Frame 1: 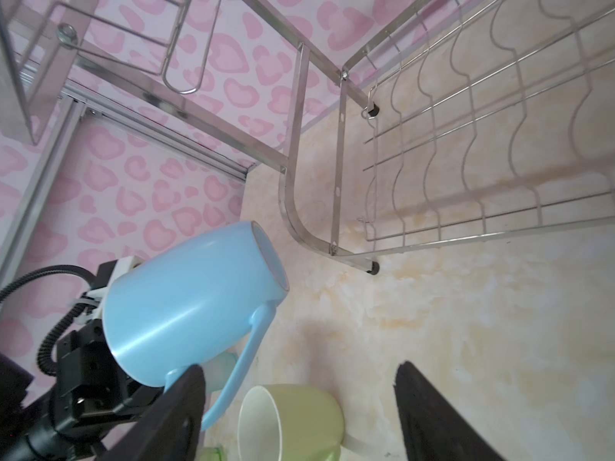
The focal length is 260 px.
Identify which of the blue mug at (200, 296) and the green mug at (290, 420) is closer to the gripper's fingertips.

the blue mug

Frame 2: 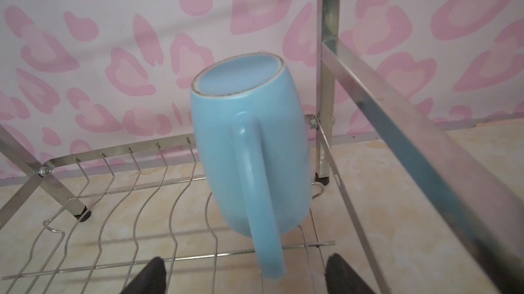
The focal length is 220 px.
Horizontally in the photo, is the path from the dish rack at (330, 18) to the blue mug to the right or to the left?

left

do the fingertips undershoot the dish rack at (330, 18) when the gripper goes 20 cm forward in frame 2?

no

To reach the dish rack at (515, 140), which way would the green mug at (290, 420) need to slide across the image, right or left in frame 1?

right

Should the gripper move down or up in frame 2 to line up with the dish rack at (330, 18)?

up

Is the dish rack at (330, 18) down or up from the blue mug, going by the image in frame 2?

up

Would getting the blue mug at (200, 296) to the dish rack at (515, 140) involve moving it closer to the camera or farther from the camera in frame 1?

farther

